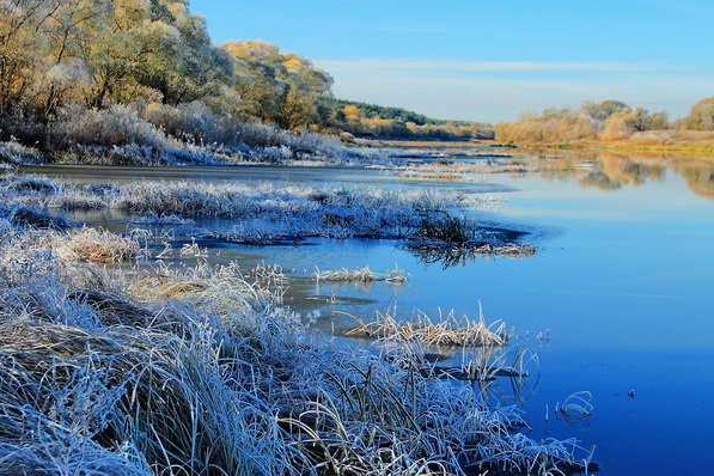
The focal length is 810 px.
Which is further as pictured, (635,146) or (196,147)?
(635,146)

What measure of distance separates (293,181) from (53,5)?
17259mm

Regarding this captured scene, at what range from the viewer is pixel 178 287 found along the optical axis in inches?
217

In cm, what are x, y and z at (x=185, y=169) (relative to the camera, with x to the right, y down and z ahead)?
(-561, -225, 2645)

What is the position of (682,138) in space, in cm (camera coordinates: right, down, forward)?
(2916, -894, 7308)

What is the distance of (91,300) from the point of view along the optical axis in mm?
4658

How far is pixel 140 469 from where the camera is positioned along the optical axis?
2.43m

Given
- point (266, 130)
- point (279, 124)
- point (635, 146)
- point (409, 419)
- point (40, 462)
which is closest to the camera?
point (40, 462)

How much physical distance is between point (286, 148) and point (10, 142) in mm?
14280

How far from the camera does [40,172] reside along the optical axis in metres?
21.0

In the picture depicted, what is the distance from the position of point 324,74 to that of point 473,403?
68.8 meters

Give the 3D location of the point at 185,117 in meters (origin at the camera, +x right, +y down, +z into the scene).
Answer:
(-7.65, -5.37, 36.08)

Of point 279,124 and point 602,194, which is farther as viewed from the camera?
point 279,124

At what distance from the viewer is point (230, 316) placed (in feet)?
15.7

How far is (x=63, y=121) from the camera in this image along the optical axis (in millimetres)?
29561

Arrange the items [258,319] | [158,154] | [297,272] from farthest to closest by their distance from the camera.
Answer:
[158,154] > [297,272] > [258,319]

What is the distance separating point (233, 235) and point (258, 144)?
2895 cm

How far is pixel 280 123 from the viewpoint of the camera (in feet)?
183

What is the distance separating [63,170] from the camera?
73.8ft

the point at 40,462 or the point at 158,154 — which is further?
the point at 158,154

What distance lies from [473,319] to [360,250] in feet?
14.4

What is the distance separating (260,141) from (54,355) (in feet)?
122

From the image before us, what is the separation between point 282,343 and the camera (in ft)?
15.8
